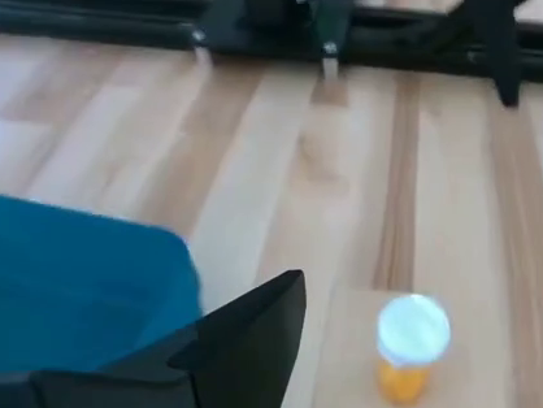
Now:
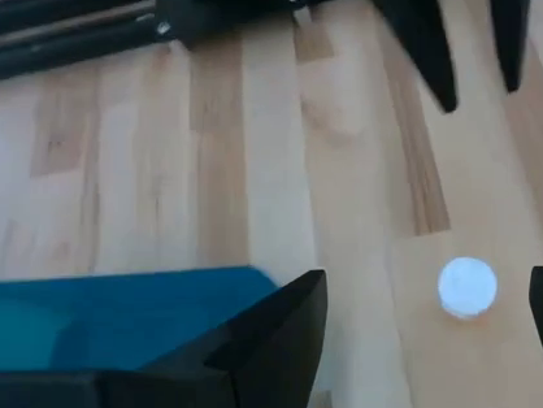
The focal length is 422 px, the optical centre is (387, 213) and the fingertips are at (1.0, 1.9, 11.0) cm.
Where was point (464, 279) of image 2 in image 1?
[416, 318]
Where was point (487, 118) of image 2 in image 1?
[479, 200]
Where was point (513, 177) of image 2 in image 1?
[492, 259]
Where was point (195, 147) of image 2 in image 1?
[176, 142]
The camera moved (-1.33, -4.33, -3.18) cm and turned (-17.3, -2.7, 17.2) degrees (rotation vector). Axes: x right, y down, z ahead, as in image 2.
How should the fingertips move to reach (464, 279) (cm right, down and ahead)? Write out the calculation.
Match in image 1: (416, 318)
Lens distortion: small
Corrected for the turn = (416, 318) rotated by (17.3, 2.7, -17.2) degrees = (445, 175)
Parallax in y = 175 − 279 = -104 px
Pixels from centre = 175 − 213 = -38 px
Depth = (focal length × move down − pixels from centre × move ahead) / parallax = (422 × (-4.33) − (-38) × (-3.18)) / (-104) = (-1827.26 − 120.84) / (-104) = -1948.1 / (-104) = 18.7 cm
Right of the camera = (x − centre x) × depth / focal length = (464 − 387) × 18.7 / 422 = 3.4 cm
Down from the camera = (y − centre y) × depth / focal length = (279 − 213) × 18.7 / 422 = 2.9 cm
From the fingertips = (right, down, depth) − fingertips = (3.4, 2.9, 18.7) − (1.0, 1.9, 11.0) = (2.4, 1.0, 7.7) cm
Is that point where the fingertips would close? no
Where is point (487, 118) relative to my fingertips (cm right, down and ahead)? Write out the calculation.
Match in image 1: (479, 200)
Lens distortion: small
Corrected for the turn = (479, 200) rotated by (17.3, 2.7, -17.2) degrees = (478, 35)
Parallax in y = 35 − 118 = -83 px
Pixels from centre = 35 − 213 = -178 px
Depth = (focal length × move down − pixels from centre × move ahead) / parallax = (422 × (-4.33) − (-178) × (-3.18)) / (-83) = (-1827.26 − 566.04) / (-83) = -2393.3 / (-83) = 28.8 cm
Right of the camera = (x − centre x) × depth / focal length = (487 − 387) × 28.8 / 422 = 6.8 cm
Down from the camera = (y − centre y) × depth / focal length = (118 − 213) × 28.8 / 422 = -6.5 cm
From the fingertips = (right, down, depth) − fingertips = (6.8, -6.5, 28.8) − (1.0, 1.9, 11.0) = (5.8, -8.4, 17.8) cm
Is that point where the fingertips would close? no
